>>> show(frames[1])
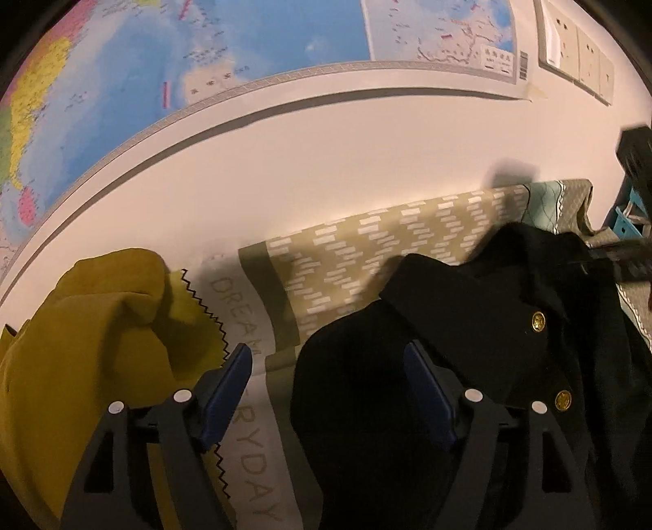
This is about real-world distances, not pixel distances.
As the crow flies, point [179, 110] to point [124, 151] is 1.7in.
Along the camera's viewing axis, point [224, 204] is 5.8in out.
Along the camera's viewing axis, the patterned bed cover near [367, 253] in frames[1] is 7.4in out.
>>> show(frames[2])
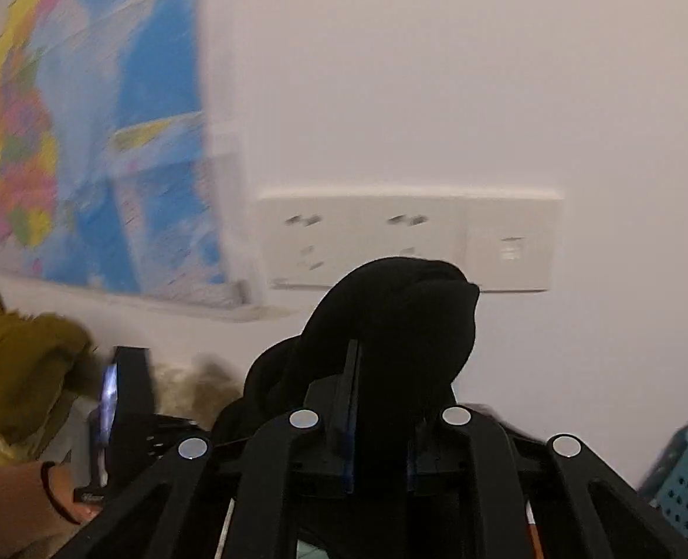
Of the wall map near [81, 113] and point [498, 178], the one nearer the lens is point [498, 178].
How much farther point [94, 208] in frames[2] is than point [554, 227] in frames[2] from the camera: 3.7in.
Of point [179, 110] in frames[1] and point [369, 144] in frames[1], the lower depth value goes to point [179, 110] in frames[1].
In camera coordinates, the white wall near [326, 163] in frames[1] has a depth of 5.7in.
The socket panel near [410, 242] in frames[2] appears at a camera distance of 11.5in.
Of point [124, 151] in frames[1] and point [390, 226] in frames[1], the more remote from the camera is point [390, 226] in frames[1].
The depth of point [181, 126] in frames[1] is 4.0in.
